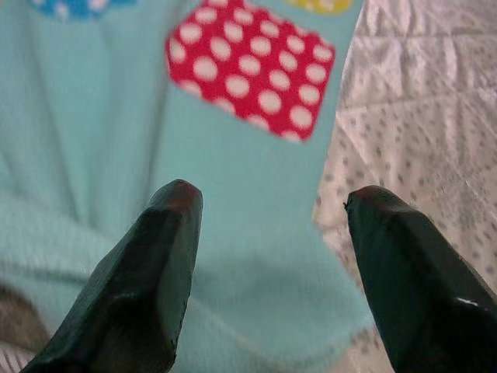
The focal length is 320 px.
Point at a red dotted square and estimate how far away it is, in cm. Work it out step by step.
Position in the image: (238, 56)
Edge pixels: (177, 27), (322, 97)
Size in pixels = sqrt((322 - 177)**2 + (97 - 27)**2) = 161 px
Real size ~ 13.9 cm
Distance = focal length * real size / size in pixels = 320 * 13.9 / 161 = 27.6 cm
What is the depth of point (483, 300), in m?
0.06
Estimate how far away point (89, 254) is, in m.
0.16
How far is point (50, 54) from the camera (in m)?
0.21
